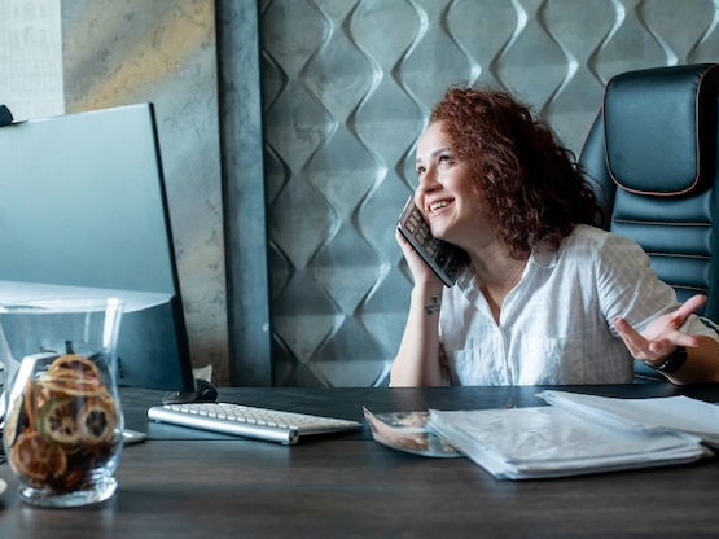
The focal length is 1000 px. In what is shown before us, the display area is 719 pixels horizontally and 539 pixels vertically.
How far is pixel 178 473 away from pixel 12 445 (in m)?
0.20

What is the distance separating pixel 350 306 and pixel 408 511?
1.83m

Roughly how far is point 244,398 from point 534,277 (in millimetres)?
640

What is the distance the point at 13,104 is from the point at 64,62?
0.22 meters

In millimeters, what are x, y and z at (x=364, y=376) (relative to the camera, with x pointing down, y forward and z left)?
(297, 2782, -14)

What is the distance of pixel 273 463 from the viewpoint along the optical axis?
1.15m

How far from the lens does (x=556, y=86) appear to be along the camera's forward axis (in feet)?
8.78

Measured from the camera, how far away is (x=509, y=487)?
1014 mm

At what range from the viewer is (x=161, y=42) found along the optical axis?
2.67 metres

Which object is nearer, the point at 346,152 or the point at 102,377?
the point at 102,377

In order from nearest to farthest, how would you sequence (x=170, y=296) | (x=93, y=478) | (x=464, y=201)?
(x=93, y=478) → (x=170, y=296) → (x=464, y=201)

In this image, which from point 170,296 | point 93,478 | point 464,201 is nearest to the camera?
point 93,478

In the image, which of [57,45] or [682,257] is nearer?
[682,257]

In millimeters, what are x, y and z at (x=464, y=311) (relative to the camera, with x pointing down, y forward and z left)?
(85, 2025, -212)

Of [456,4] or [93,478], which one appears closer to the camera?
[93,478]

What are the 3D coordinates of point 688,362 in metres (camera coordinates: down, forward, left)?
(0.15, 1.62, -0.53)

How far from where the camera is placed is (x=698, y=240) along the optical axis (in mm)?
2118

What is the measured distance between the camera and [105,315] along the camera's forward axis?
103cm

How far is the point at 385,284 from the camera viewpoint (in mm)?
2755

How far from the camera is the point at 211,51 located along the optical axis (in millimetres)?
2651

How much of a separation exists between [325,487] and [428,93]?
71.6 inches

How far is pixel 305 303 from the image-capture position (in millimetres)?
2770

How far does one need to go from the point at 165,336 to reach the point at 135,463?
0.52ft
